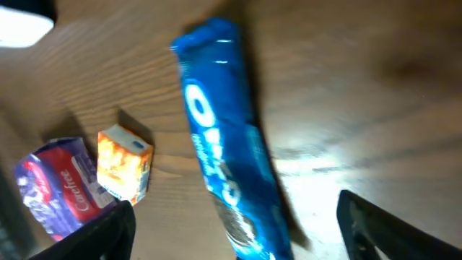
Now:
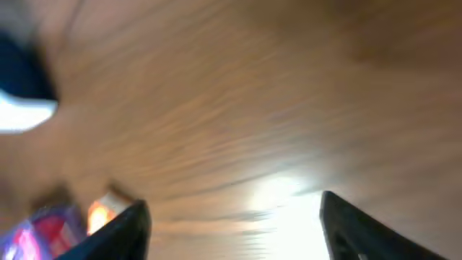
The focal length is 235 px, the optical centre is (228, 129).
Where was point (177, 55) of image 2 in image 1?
out of view
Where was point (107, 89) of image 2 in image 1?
out of view
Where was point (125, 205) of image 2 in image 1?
[133, 139]
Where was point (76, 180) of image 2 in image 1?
[81, 110]
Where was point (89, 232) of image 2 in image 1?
[98, 167]
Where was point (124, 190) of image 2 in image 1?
[132, 121]
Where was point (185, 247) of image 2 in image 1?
[198, 188]
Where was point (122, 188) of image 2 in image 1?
[130, 118]
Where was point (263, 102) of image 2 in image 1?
out of view
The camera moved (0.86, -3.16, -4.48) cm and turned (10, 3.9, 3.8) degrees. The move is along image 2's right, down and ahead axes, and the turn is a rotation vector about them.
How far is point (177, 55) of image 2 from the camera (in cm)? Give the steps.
Match in image 1: out of view, so can't triangulate
Depth by eye ≈ 20.7 cm
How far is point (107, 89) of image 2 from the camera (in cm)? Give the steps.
Match in image 1: out of view, so can't triangulate
Depth by eye ≈ 25.1 cm
